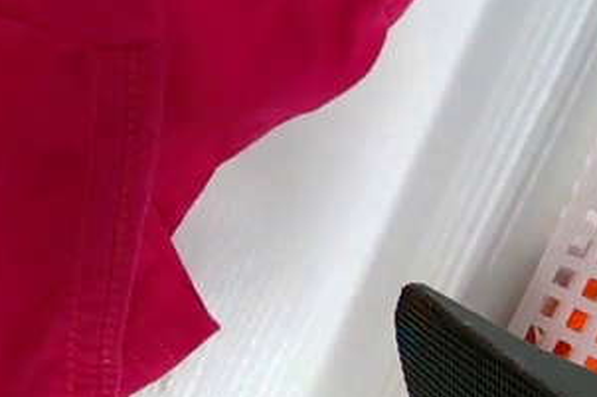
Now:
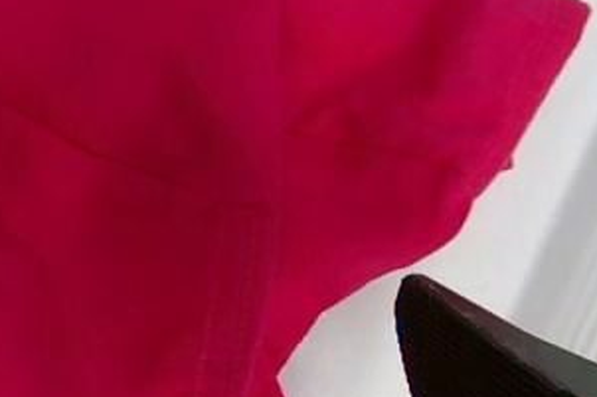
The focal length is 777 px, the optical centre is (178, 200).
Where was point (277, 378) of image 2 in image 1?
[171, 240]
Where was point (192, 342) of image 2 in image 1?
[70, 213]
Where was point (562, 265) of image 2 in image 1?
[472, 97]
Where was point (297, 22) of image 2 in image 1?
out of view
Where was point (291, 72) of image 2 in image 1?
out of view
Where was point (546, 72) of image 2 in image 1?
out of view
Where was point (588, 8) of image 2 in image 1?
out of view
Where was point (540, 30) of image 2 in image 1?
out of view
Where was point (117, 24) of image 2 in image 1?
out of view
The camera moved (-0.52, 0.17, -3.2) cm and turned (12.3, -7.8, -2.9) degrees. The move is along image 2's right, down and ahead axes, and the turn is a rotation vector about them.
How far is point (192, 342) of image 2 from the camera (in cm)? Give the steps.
Same point in image 1: (70, 213)
Lens distortion: small
Corrected for the turn = (70, 213) rotated by (-12.3, 7.8, 2.9) degrees = (171, 379)
Parallax in y = 379 - 342 = 37 px
Pixels from centre = 379 - 200 = 179 px
Depth = (focal length * move down - pixels from centre * move ahead) / parallax = (777 * 0.17 - 179 * (-3.2)) / 37 = (132.09 - (-572.8)) / 37 = 704.89 / 37 = 19.1 cm
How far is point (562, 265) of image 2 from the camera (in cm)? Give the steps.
Same point in image 1: (472, 97)
Lens distortion: small
Corrected for the turn = (472, 97) rotated by (-12.3, 7.8, 2.9) degrees = (600, 282)
Parallax in x = 600 - 562 = 38 px
Pixels from centre = 600 - 178 = 422 px
Depth = (focal length * move right - pixels from centre * move ahead) / parallax = (777 * (-0.52) - 422 * (-3.2)) / 38 = (-404.04 - (-1350.4)) / 38 = 946.36 / 38 = 24.9 cm
